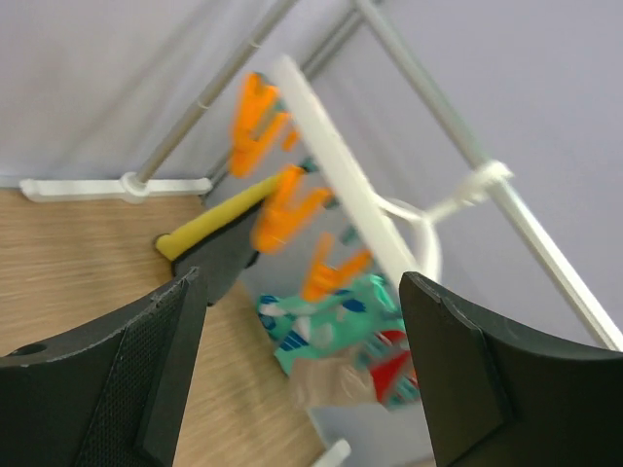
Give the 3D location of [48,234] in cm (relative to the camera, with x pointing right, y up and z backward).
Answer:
(-39.9, 0.1, -57.1)

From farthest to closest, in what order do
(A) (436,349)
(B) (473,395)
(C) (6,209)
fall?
(C) (6,209) → (A) (436,349) → (B) (473,395)

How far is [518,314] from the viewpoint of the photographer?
0.550 m

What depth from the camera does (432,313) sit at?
114mm

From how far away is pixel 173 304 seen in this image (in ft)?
0.373

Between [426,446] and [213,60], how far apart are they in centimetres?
72.9

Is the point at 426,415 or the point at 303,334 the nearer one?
the point at 426,415

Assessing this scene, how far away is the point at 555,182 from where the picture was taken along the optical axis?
52.1 centimetres

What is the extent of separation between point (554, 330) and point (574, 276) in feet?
0.792

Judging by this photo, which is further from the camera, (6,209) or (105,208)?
(105,208)

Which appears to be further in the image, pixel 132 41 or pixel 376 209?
pixel 132 41

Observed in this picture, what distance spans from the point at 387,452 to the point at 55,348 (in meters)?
0.737

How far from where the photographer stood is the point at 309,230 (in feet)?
2.471

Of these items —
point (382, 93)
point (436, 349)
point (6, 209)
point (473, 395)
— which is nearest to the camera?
point (473, 395)

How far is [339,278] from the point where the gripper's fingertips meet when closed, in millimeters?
114

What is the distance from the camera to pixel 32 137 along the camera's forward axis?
21.89 inches

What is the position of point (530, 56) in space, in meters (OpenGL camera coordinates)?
(0.305, 0.251, -0.530)

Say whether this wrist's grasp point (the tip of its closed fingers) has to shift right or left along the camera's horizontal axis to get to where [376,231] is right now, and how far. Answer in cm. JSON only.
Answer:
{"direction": "right", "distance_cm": 3.9}

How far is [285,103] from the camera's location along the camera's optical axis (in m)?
0.233

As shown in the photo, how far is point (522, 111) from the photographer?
540 mm

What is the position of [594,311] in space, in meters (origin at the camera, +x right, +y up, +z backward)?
(0.239, -0.065, -0.321)

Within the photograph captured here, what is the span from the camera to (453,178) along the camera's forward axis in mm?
597

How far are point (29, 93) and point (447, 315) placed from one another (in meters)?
0.608

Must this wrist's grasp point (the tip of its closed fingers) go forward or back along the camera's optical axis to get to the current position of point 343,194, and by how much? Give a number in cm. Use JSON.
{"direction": "forward", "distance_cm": 6.4}

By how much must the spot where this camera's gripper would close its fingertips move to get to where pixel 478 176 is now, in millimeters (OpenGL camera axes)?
(161, 74, -213)

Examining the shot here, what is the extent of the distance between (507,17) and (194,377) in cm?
71.6

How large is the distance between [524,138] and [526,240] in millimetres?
260
